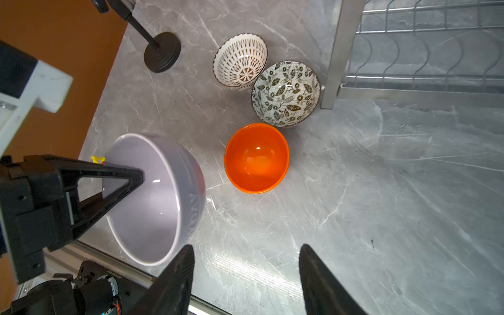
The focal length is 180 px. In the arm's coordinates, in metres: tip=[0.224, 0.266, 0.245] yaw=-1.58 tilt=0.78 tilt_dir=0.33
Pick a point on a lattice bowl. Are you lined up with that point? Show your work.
Lattice bowl: pixel (239, 61)
Going straight down, the gripper lands at: (289, 221)
Error right in the image ≈ -0.089 m
Error up in the image ≈ 0.310 m
Image right, in the arm's axes = (cos(yaw), sin(yaw)) = (cos(-1.58), sin(-1.58)) = (-0.009, -1.000)
Image up, in the arm's axes = (-sin(yaw), cos(yaw)) = (1.000, -0.009)
Move = error right × image right + error up × image up = -0.089 × (-0.009, -1.000) + 0.310 × (1.000, -0.009) = (0.311, 0.086) m
New position = tip + move = (0.224, 0.266) + (0.311, 0.086) = (0.535, 0.352) m
Distance to move = √(0.311² + 0.086²) = 0.323 m
Lined up (within 0.02 m)? 0.323 ≥ 0.02, so no
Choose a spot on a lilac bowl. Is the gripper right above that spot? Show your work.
Lilac bowl: pixel (152, 201)
Going straight down, the gripper lands at: (289, 221)
Error right in the image ≈ -0.145 m
Error up in the image ≈ 0.027 m
Image right, in the arm's axes = (cos(yaw), sin(yaw)) = (cos(-1.58), sin(-1.58)) = (-0.009, -1.000)
Image up, in the arm's axes = (-sin(yaw), cos(yaw)) = (1.000, -0.009)
Move = error right × image right + error up × image up = -0.145 × (-0.009, -1.000) + 0.027 × (1.000, -0.009) = (0.028, 0.145) m
New position = tip + move = (0.224, 0.266) + (0.028, 0.145) = (0.252, 0.411) m
Distance to move = √(0.028² + 0.145²) = 0.148 m
Lined up (within 0.02 m)? 0.148 ≥ 0.02, so no
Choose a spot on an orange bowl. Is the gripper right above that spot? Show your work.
Orange bowl: pixel (256, 158)
Going straight down, the gripper lands at: (289, 221)
Error right in the image ≈ -0.053 m
Error up in the image ≈ 0.104 m
Image right, in the arm's axes = (cos(yaw), sin(yaw)) = (cos(-1.58), sin(-1.58)) = (-0.009, -1.000)
Image up, in the arm's axes = (-sin(yaw), cos(yaw)) = (1.000, -0.009)
Move = error right × image right + error up × image up = -0.053 × (-0.009, -1.000) + 0.104 × (1.000, -0.009) = (0.104, 0.052) m
New position = tip + move = (0.224, 0.266) + (0.104, 0.052) = (0.328, 0.318) m
Distance to move = √(0.104² + 0.052²) = 0.116 m
Lined up (within 0.02 m)? 0.116 ≥ 0.02, so no
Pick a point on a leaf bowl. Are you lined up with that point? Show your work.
Leaf bowl: pixel (285, 94)
Going straight down, the gripper lands at: (289, 221)
Error right in the image ≈ 0.005 m (as if seen from straight overhead; perspective puts the point's pixel left of the landing spot)
Error up in the image ≈ 0.222 m
Image right, in the arm's axes = (cos(yaw), sin(yaw)) = (cos(-1.58), sin(-1.58)) = (-0.009, -1.000)
Image up, in the arm's axes = (-sin(yaw), cos(yaw)) = (1.000, -0.009)
Move = error right × image right + error up × image up = 0.005 × (-0.009, -1.000) + 0.222 × (1.000, -0.009) = (0.222, -0.007) m
New position = tip + move = (0.224, 0.266) + (0.222, -0.007) = (0.446, 0.259) m
Distance to move = √(0.222² + (-0.007)²) = 0.222 m
Lined up (within 0.02 m)? 0.222 ≥ 0.02, so no
